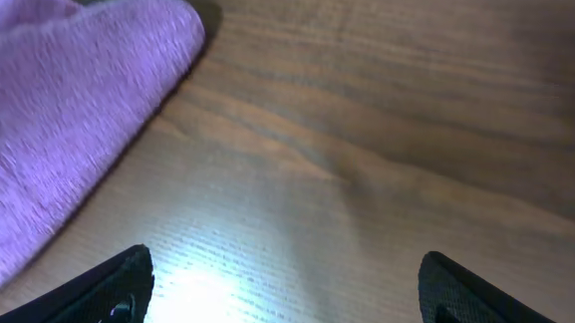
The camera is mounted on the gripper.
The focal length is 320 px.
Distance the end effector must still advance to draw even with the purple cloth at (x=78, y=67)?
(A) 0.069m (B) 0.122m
B
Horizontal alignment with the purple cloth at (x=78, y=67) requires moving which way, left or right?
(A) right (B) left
B
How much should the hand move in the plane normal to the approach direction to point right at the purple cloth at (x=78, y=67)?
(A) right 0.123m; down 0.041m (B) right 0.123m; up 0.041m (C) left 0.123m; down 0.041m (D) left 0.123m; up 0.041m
D
